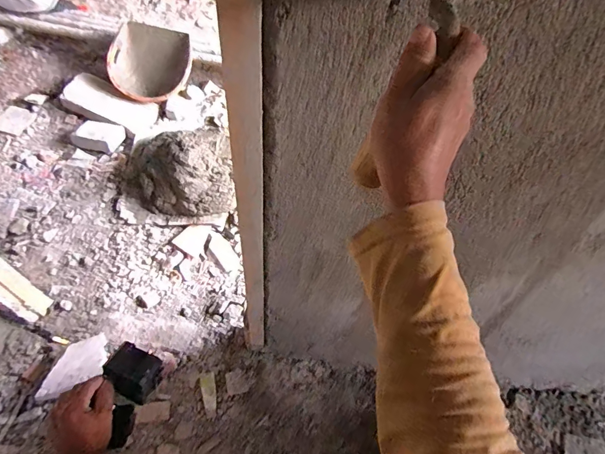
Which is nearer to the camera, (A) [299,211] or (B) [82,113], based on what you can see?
(A) [299,211]

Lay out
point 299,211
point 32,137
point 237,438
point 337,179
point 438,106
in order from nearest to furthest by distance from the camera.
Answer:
1. point 438,106
2. point 337,179
3. point 299,211
4. point 237,438
5. point 32,137

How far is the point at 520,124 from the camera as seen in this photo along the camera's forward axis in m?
0.436

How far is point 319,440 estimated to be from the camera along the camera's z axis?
48.32 inches

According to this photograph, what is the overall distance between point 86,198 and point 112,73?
0.792 meters

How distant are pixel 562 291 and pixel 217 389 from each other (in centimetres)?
106.9

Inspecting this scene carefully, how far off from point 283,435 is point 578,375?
3.013 feet

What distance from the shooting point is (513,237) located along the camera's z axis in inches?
23.88

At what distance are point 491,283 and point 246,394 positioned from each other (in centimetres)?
91.8

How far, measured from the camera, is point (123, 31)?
1982mm

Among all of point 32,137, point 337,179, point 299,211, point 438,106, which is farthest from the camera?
point 32,137

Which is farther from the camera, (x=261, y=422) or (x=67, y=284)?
(x=67, y=284)

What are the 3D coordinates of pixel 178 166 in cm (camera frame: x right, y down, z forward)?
(-53.2, -26.0, 163.2)

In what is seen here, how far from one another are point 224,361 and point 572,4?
1.319m

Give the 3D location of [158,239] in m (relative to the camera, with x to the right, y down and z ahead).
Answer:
(-0.616, 0.054, 1.623)

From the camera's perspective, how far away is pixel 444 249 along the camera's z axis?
0.892ft

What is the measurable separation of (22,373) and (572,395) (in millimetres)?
1814

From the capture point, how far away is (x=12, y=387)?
124.0 cm

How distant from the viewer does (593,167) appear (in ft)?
1.551

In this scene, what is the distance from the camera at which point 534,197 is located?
1.744 ft

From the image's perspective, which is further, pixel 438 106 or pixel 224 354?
pixel 224 354

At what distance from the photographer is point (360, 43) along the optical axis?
1.237 feet

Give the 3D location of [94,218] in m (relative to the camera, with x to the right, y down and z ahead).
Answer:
(-0.908, -0.035, 1.657)
